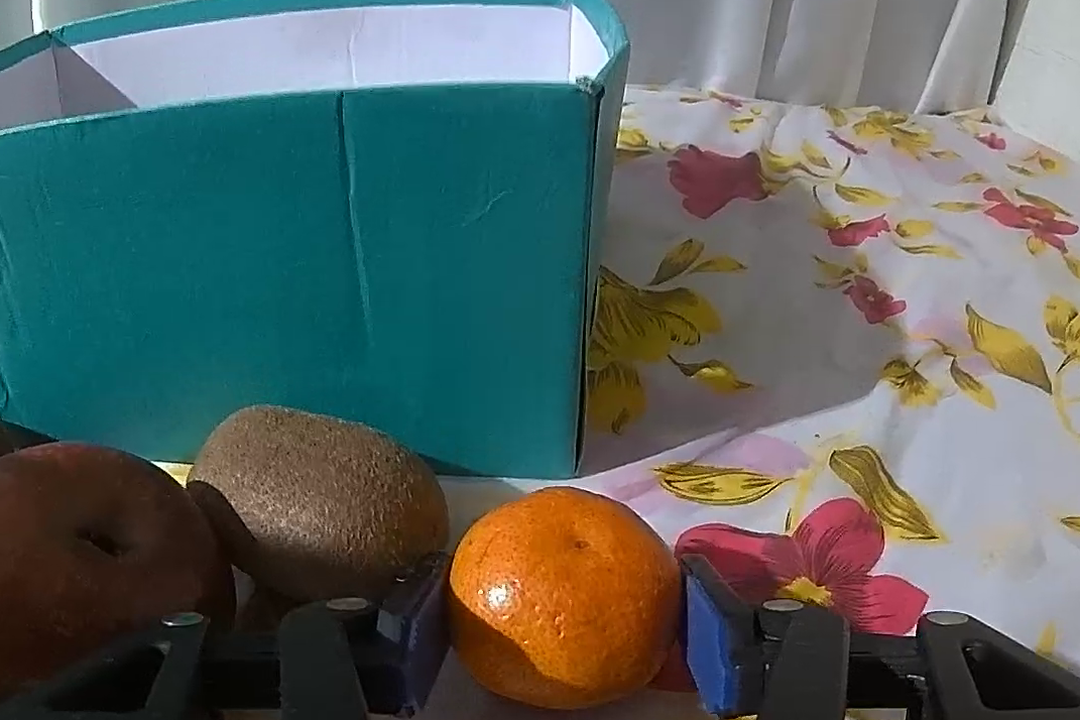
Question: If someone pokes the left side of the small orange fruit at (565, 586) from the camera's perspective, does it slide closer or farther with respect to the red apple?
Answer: farther

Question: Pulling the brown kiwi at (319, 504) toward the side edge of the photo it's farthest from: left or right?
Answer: right

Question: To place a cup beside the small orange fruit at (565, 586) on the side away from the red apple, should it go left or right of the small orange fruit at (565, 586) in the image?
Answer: right

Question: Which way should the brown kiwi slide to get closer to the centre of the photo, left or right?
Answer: right

